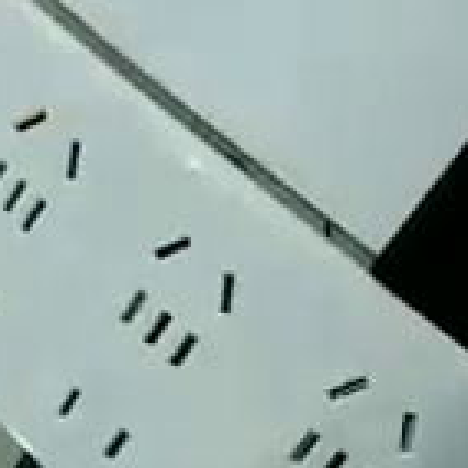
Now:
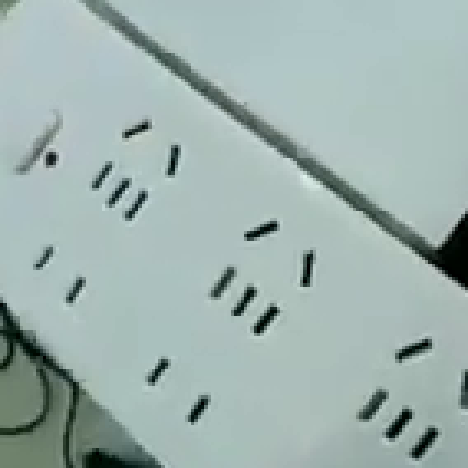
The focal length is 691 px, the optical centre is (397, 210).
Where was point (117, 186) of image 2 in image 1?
[11, 190]
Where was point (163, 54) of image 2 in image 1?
[68, 17]
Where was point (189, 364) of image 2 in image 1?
[102, 395]
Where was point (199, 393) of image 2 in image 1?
[116, 427]
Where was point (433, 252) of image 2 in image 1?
[372, 260]
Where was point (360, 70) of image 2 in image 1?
[290, 38]
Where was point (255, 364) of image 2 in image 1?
[174, 397]
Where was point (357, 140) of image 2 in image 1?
[285, 124]
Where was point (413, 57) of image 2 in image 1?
[352, 22]
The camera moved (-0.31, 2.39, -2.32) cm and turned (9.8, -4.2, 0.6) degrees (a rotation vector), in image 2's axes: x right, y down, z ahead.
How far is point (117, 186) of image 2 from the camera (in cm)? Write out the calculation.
Same point in image 1: (11, 190)
Lens distortion: too large to triangulate
Depth by eye ~ 15.3 cm
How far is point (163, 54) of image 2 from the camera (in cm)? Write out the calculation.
Same point in image 1: (68, 17)
Lens distortion: too large to triangulate
Depth by eye ~ 18.1 cm
